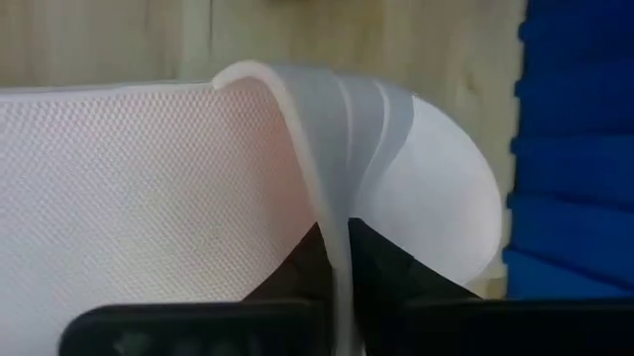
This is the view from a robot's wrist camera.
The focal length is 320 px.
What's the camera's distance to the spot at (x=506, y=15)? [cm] about 17.3 centimetres
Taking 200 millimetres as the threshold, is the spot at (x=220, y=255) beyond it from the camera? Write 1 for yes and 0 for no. 0
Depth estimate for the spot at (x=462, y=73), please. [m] about 0.166 metres
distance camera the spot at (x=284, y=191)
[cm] about 12.9 centimetres
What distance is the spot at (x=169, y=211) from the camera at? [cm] about 12.0 centimetres
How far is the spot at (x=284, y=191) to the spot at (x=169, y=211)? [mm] about 44 millimetres
